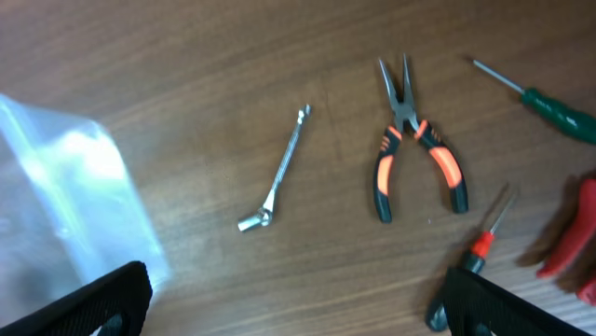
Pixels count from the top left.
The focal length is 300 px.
### Estimate how much forward motion is left before the fingertips come level with the wrench near (x=277, y=175).
21.0cm.

### The wrench near (x=277, y=175), left of the hand or right of it?
Left.

